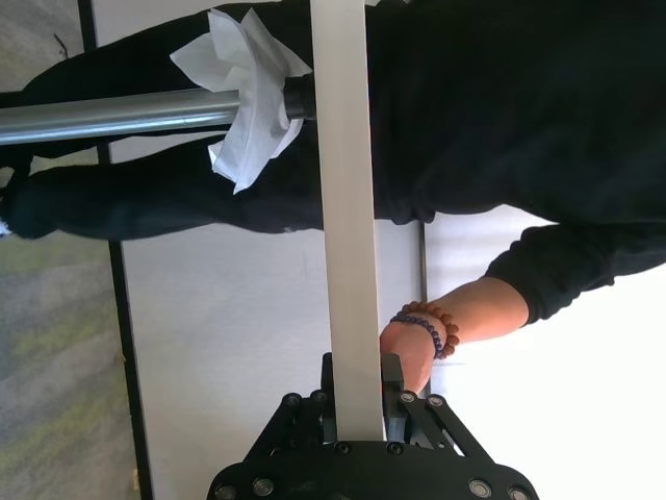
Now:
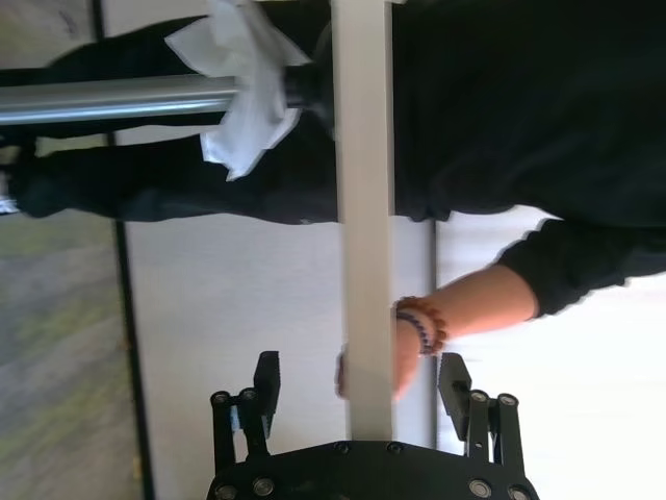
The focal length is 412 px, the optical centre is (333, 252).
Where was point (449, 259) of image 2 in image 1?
[436, 266]
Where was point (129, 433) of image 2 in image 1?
[127, 446]
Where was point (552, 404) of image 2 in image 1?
[541, 405]
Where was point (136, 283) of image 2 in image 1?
[132, 297]
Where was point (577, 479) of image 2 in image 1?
[568, 479]
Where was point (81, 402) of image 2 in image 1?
[78, 415]
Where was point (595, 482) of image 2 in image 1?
[587, 481]
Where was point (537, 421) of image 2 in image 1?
[527, 422]
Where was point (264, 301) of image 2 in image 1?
[257, 311]
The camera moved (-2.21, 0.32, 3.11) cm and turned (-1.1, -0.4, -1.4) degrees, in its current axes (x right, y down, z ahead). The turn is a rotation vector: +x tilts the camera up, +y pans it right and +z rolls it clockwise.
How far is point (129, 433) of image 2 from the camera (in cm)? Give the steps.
In image 1: (127, 446)
Lens distortion: small
With the camera's turn undone = (127, 446) rotated by (1.1, 0.4, 1.4) degrees = (128, 431)
Shift in y = 431 - 433 = -2 px, too small to triangulate
Depth ≈ 134.1 cm
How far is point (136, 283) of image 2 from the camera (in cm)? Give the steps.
In image 1: (132, 297)
Lens distortion: small
With the camera's turn undone = (132, 297) rotated by (1.1, 0.4, 1.4) degrees = (135, 284)
Shift in x = 135 - 136 = -1 px, too small to triangulate
Depth ≈ 132.0 cm
